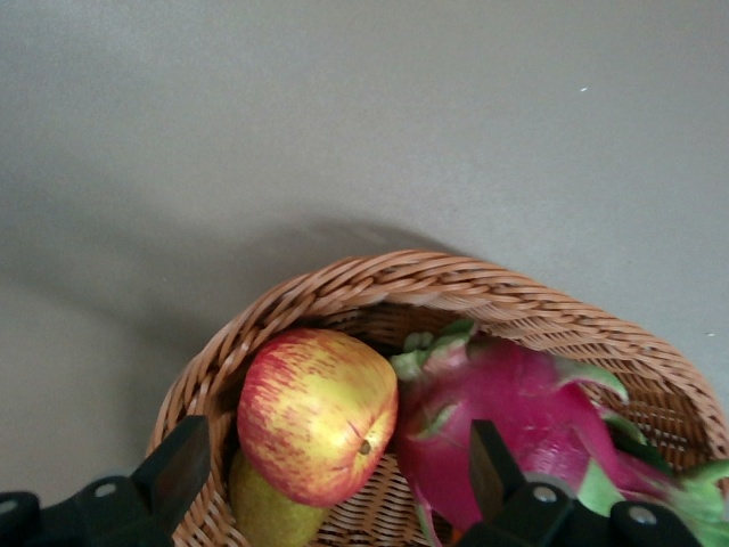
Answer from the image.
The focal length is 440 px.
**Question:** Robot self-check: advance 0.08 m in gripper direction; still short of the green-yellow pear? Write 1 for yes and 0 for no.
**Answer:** 0

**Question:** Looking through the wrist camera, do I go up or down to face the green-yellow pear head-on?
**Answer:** down

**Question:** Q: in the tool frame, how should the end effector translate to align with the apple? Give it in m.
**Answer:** left: 0.01 m, then up: 0.01 m

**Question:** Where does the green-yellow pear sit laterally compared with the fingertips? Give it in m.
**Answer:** left: 0.04 m

